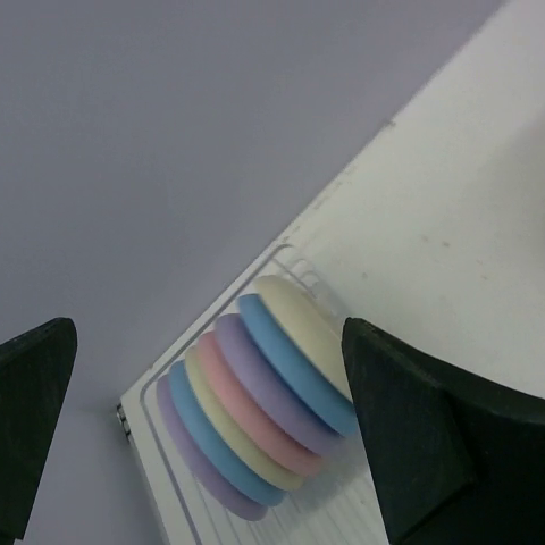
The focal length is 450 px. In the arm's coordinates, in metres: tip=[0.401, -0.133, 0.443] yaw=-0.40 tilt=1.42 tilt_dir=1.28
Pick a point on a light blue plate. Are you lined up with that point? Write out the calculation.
Light blue plate: at (207, 439)
Going straight down, the gripper lands at: (453, 457)
Gap right in the picture ≈ -0.187 m
Gap up in the picture ≈ 0.012 m
Picture right, in the arm's axes = (cos(yaw), sin(yaw)) = (cos(-0.40), sin(-0.40)) = (0.921, -0.389)
Picture up, in the arm's axes = (-sin(yaw), cos(yaw)) = (0.389, 0.921)
Move = gap right × picture right + gap up × picture up = -0.187 × (0.921, -0.389) + 0.012 × (0.389, 0.921) = (-0.168, 0.084) m
Goal = tip + move = (0.401, -0.133) + (-0.168, 0.084) = (0.233, -0.049) m
Length of the move = √((-0.168)² + 0.084²) = 0.188 m
Lined up (within 0.02 m)? 0.188 ≥ 0.02, so no
